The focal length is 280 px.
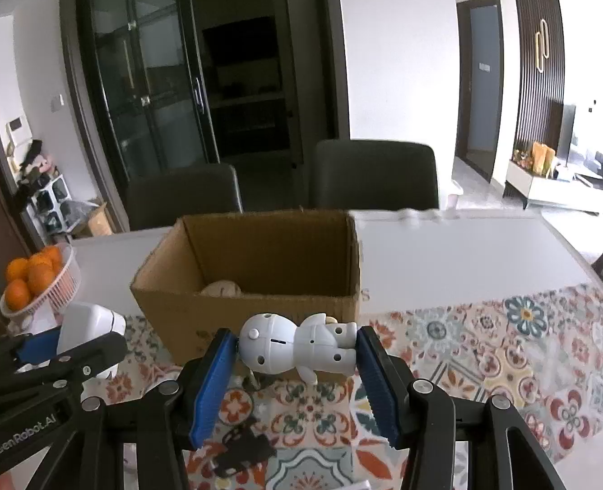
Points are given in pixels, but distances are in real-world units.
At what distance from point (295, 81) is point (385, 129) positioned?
56.7 cm

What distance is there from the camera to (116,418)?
56 mm

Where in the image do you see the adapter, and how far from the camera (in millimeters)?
(87, 322), 121 millimeters

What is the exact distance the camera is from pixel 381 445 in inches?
9.27

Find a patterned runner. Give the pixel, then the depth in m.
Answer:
(493, 358), 0.297 m

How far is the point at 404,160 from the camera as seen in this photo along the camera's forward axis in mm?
738

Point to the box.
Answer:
(245, 313)

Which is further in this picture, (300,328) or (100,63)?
(100,63)

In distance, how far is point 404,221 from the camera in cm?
59.0

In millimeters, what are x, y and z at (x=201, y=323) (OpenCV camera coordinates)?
(-98, 76, 252)

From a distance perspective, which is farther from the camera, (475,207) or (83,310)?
(475,207)

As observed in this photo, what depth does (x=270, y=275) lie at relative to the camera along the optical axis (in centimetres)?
39.8

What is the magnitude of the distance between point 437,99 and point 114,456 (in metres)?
1.58

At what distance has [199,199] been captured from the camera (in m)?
0.68

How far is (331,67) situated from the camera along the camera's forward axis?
1200mm

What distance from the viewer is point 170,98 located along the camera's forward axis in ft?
4.22

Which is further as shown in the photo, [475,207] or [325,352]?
[475,207]

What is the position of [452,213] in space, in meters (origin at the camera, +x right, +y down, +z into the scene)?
(0.365, -0.080, 0.604)

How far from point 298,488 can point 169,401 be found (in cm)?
24.9

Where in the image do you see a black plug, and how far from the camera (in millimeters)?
(245, 448), 224 millimeters

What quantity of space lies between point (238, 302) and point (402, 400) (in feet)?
0.59
